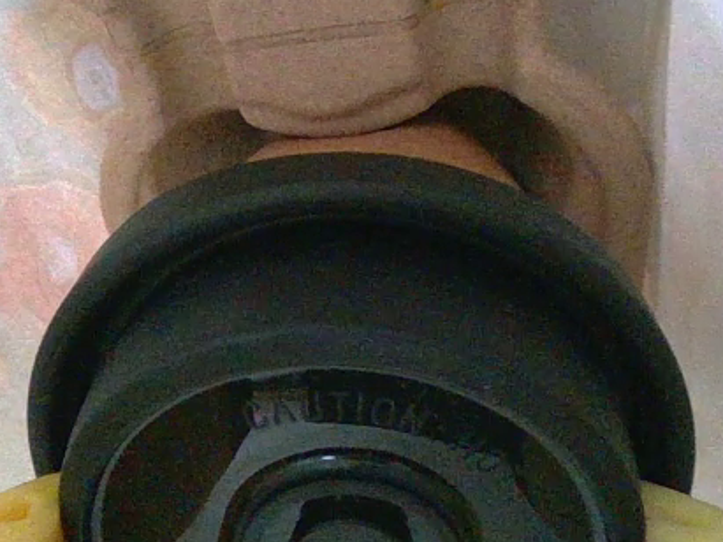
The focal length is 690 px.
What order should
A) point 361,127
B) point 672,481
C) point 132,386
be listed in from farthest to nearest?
point 361,127
point 672,481
point 132,386

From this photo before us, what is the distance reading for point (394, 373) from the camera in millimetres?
67

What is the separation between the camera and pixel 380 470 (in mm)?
72

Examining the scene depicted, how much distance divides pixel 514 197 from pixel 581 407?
2.5 cm

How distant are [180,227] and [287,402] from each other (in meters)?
0.023

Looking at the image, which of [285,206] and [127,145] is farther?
[127,145]

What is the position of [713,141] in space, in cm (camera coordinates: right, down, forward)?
(7.8, -2.9, 15.4)

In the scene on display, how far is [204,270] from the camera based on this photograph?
0.078m

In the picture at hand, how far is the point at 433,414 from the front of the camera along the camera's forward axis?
2.79 inches

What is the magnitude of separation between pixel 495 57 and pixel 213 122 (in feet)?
0.167

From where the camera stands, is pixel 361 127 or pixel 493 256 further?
pixel 361 127

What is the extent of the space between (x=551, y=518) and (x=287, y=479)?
29 mm

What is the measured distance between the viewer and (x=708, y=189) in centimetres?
16.1

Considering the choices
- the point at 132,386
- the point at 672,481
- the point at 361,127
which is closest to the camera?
the point at 132,386

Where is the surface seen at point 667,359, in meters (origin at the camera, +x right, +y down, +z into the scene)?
(0.037, 0.011, 0.084)

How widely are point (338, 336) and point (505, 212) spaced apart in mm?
25

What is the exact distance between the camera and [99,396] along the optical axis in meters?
0.072

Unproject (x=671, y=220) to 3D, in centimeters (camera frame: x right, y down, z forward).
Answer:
(7.4, -1.2, 16.7)

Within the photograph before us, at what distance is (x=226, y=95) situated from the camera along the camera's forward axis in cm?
11.8

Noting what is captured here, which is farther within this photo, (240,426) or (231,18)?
(231,18)

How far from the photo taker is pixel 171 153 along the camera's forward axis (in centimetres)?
12.4

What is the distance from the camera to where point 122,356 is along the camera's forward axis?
0.246ft
